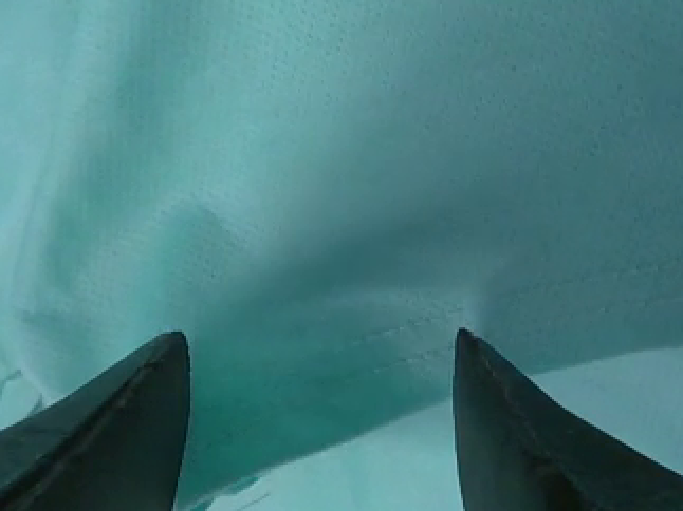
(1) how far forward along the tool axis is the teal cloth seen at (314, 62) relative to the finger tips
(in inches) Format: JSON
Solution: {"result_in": 1.2}
